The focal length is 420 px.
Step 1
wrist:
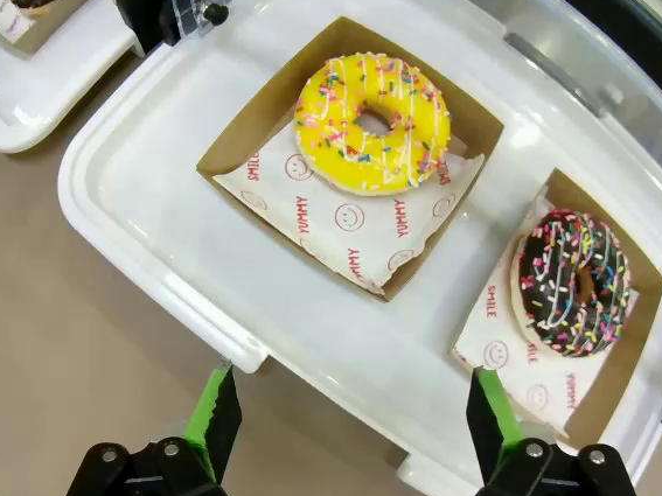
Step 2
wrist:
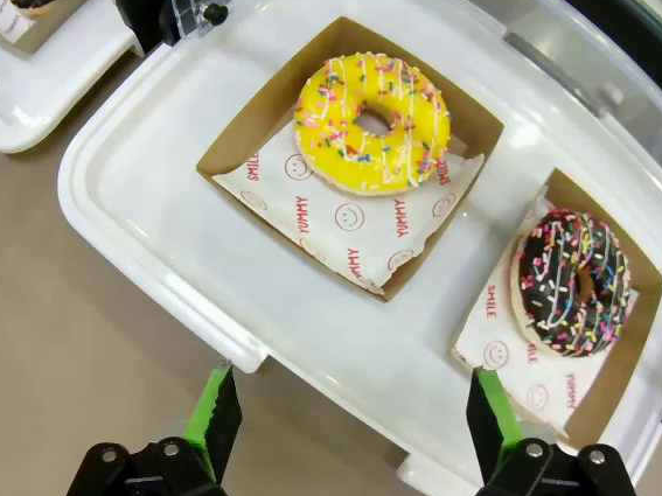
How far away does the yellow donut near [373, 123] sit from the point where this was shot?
25.7 centimeters

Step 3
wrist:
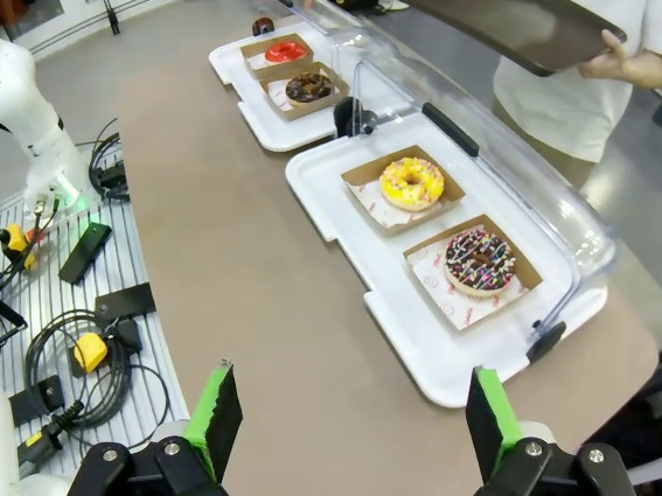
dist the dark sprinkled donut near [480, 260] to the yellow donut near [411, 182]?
17.5 centimeters

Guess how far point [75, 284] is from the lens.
75.9 centimeters

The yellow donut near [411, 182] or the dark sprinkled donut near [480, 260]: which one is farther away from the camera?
the yellow donut

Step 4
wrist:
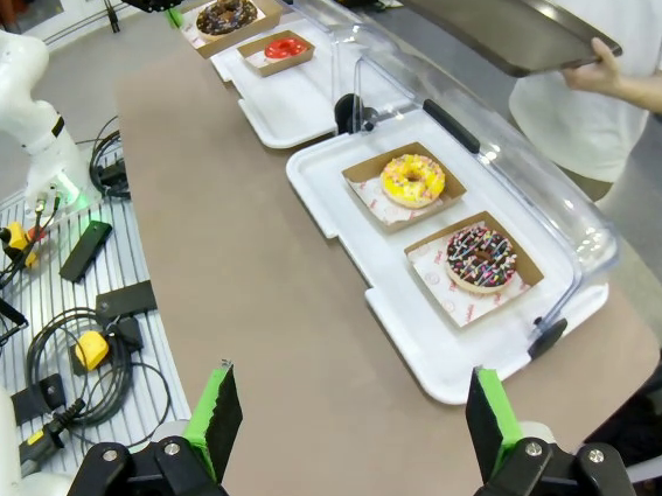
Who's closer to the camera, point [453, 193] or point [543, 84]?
point [453, 193]

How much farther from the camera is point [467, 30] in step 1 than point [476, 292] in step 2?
3.8 centimeters

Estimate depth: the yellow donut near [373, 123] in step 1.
25.3 centimeters

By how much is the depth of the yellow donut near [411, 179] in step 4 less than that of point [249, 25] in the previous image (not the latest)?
231.4 centimeters

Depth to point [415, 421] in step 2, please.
23.0 centimeters

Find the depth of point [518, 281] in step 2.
23.1 centimeters

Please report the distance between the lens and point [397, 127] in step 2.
24.0 centimeters

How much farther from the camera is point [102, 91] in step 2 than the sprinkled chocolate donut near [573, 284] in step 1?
3.6 centimeters

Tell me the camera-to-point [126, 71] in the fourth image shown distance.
270.6 centimeters

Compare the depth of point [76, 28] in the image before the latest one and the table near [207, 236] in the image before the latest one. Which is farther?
point [76, 28] in the image before the latest one

